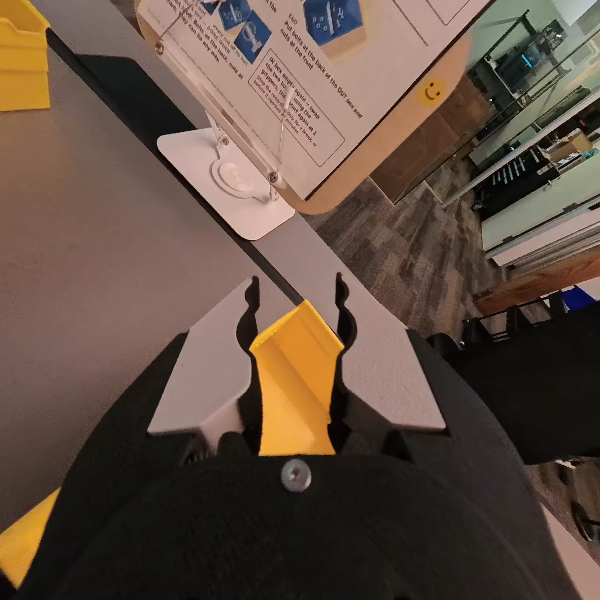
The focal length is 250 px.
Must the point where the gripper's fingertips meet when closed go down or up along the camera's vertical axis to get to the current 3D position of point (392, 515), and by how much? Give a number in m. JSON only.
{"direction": "down", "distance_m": 0.052}

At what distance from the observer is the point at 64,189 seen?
30.6cm

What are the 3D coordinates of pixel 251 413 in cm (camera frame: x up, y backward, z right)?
(-3.4, -7.5, -1.4)

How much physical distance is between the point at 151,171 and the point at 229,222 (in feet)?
0.436

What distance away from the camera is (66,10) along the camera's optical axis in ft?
1.357

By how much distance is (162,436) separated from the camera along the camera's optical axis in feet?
0.200

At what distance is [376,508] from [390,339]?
2.10 inches

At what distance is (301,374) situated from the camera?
1.229 feet

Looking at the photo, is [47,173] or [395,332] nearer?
[395,332]

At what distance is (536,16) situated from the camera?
4.028 metres

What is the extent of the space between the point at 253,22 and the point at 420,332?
195.7 centimetres

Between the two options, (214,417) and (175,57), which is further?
(175,57)

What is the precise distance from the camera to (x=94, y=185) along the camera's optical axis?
1.077ft

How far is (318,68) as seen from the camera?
0.877 feet

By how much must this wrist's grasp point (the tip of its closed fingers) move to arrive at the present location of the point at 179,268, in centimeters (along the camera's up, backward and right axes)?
(3.0, -19.2, -16.3)

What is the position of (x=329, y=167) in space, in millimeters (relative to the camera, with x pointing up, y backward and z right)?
(158, -300, 36)

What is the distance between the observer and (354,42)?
0.250 meters

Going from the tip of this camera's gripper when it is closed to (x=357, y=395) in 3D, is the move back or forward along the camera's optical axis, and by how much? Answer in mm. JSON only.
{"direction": "back", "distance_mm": 83}

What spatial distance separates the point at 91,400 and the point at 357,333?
11.19 inches

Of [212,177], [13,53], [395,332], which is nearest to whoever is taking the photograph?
[395,332]

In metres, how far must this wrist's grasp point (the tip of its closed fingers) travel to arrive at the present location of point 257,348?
0.227

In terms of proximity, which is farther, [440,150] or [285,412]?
[440,150]

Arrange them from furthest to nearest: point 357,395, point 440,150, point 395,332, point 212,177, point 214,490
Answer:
point 440,150 > point 212,177 > point 395,332 > point 357,395 > point 214,490

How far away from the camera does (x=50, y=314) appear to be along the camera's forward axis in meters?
0.254

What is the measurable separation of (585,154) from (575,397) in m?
4.814

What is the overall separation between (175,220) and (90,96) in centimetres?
22.8

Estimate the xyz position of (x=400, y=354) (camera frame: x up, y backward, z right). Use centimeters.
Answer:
(-1.8, -8.3, 3.3)
